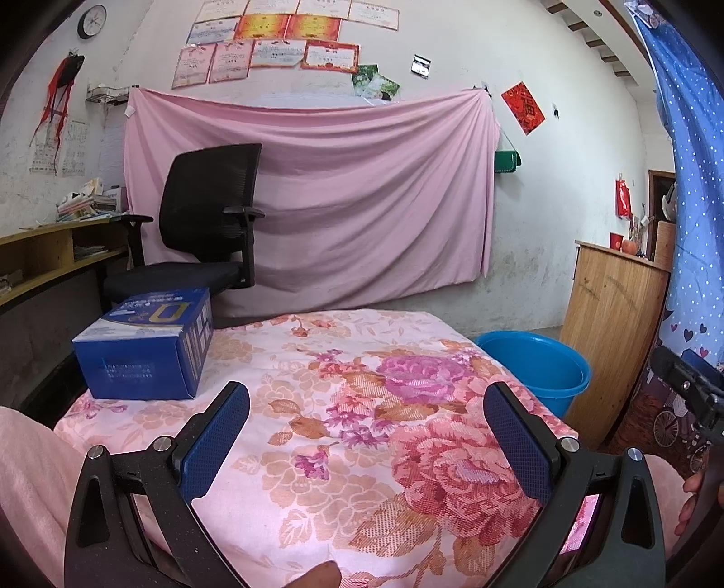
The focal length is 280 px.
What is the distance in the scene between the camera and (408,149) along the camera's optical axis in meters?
1.175

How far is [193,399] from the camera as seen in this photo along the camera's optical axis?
0.792 feet

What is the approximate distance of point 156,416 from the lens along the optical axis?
195 mm

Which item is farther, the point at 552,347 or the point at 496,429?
the point at 552,347

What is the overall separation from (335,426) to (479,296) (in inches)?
61.35

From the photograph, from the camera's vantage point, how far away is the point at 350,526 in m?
0.129

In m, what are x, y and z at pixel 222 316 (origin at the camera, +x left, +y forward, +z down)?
(0.646, 1.163, 0.050)

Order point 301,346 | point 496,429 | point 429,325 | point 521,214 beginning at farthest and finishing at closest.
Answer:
point 521,214 → point 429,325 → point 301,346 → point 496,429

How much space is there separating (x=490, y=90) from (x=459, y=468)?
189.6 cm

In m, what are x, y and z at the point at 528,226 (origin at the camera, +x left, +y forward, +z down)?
(-1.087, 1.541, -0.519)

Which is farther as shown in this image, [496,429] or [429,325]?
[429,325]

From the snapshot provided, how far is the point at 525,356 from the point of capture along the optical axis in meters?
0.587

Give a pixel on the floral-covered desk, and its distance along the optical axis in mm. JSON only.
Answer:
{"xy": [362, 430], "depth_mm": 224}

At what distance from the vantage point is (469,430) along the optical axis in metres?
0.220

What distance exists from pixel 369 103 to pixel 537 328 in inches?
75.29

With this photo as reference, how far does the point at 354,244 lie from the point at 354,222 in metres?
0.102

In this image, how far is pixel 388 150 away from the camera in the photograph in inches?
45.54

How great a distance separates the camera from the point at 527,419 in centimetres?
7.4
